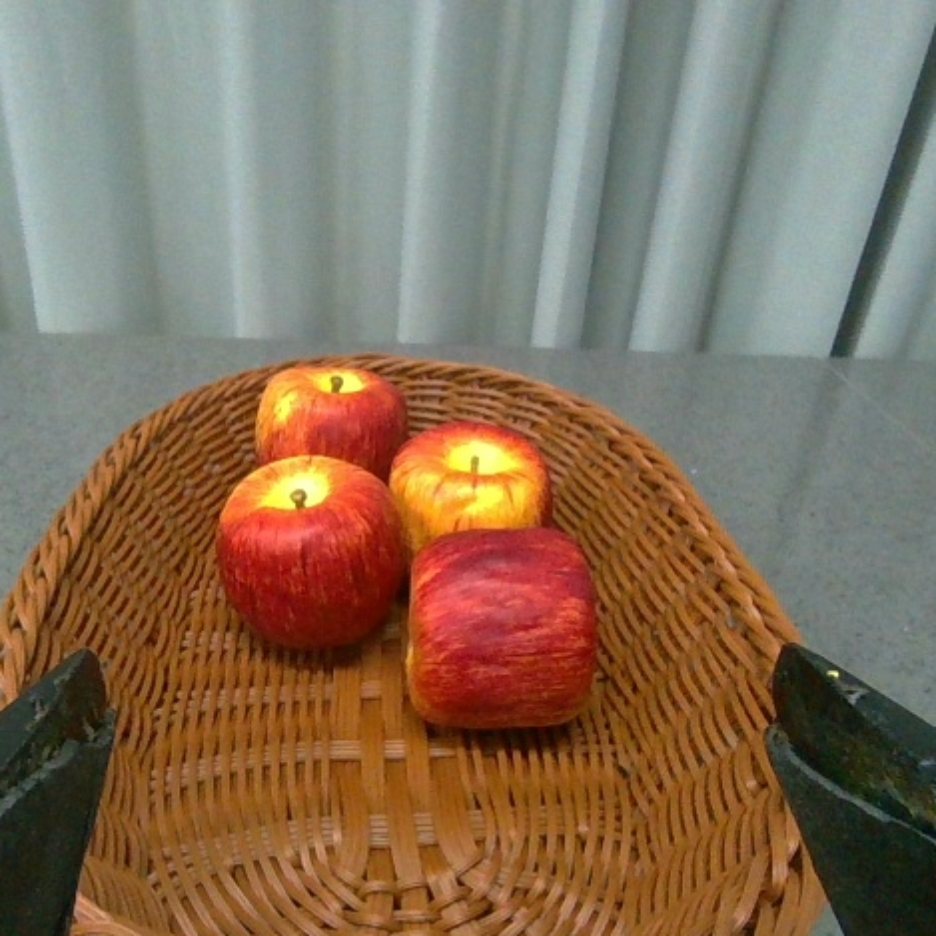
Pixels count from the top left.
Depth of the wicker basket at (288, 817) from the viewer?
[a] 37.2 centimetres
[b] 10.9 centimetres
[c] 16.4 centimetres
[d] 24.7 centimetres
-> d
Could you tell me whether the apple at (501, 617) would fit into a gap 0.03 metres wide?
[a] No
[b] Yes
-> a
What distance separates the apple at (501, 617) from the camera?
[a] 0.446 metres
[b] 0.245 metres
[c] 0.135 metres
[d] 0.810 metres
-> b
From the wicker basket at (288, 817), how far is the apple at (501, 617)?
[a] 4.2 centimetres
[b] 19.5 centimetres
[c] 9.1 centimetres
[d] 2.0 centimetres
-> c
